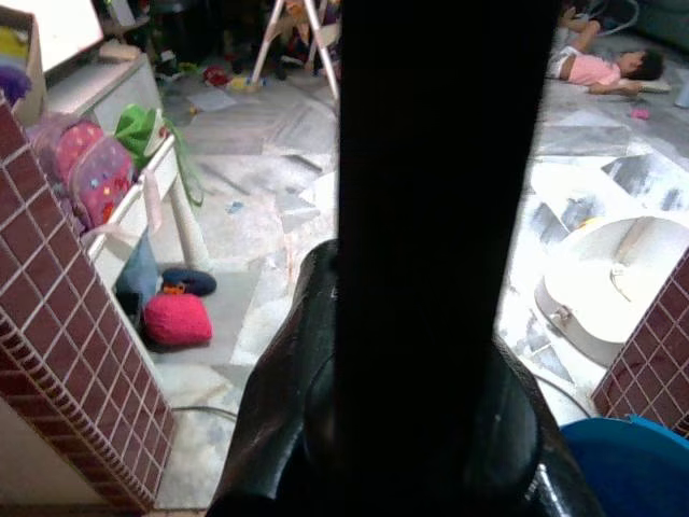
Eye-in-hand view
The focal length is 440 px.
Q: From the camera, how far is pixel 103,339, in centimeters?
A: 64.4 cm
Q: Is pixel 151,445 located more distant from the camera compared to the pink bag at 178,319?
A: no
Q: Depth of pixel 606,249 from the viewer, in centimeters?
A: 111.5 cm
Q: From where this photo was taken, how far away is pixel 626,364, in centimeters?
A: 78.8 cm
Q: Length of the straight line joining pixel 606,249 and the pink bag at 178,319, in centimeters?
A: 107.9 cm
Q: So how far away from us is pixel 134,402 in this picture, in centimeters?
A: 72.2 cm
